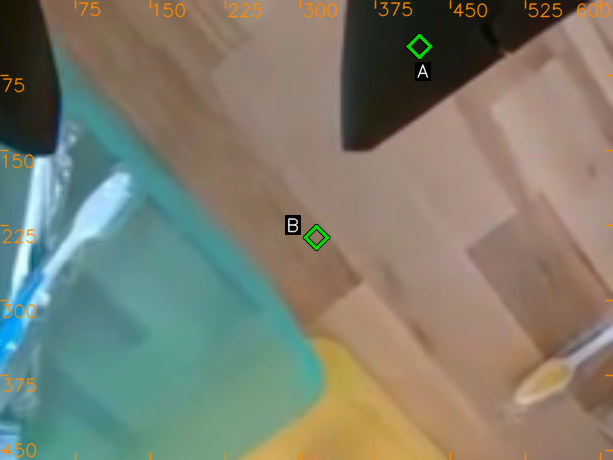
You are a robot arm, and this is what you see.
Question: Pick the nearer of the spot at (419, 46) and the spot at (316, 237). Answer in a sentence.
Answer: It's the spot at (419, 46).

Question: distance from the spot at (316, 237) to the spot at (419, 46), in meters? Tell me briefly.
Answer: Around 0.276 m, point to point.

